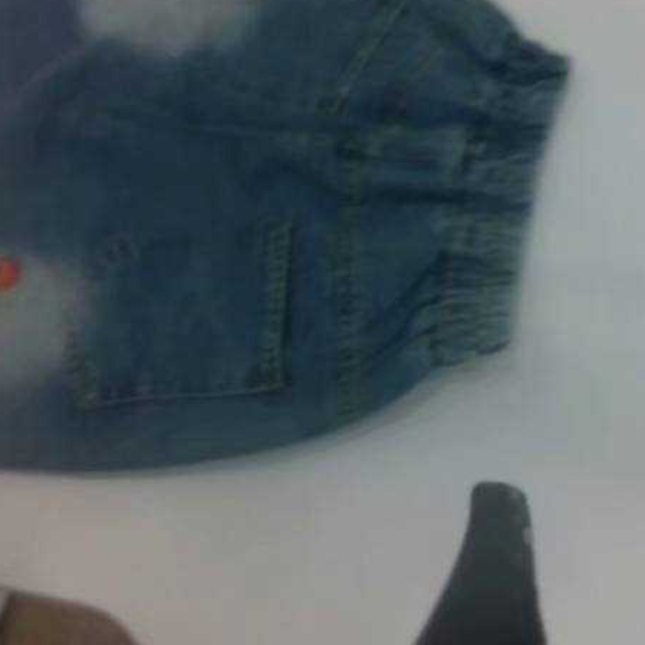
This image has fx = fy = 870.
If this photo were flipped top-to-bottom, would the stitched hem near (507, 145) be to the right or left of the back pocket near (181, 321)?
right
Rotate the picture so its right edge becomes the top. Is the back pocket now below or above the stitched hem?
below
